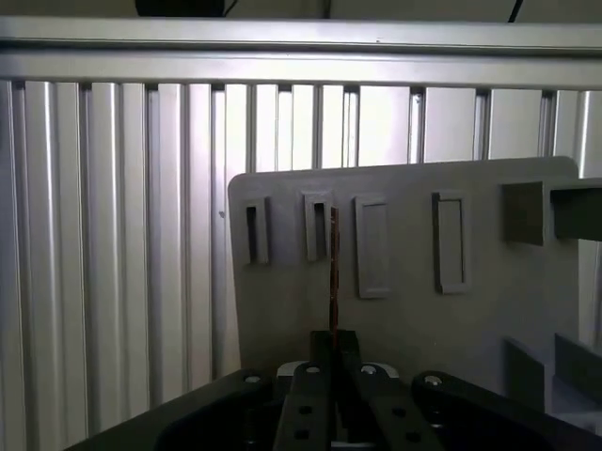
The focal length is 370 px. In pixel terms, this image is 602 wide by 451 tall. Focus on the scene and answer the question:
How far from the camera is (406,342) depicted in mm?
223

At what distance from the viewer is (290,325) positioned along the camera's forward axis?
0.221 metres

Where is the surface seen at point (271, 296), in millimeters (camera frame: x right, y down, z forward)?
(-18, 40, 220)

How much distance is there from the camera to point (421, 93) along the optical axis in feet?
0.725

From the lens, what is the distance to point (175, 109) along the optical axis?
220 mm

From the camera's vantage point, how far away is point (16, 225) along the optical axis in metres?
0.225

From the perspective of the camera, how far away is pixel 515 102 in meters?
0.220

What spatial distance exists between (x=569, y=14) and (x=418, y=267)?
175 mm

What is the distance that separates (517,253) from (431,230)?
54mm

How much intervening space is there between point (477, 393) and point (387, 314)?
11.8 cm

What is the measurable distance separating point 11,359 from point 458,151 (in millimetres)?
304

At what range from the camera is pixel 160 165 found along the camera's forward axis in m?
0.223

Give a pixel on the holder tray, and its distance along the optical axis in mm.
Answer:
(404, 311), 221 mm

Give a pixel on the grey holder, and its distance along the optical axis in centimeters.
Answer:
[470, 320], 22.2 centimeters

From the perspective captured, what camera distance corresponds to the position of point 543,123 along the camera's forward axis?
0.223 meters

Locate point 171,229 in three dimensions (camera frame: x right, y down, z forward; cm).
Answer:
(-7.9, 0.0, 22.6)
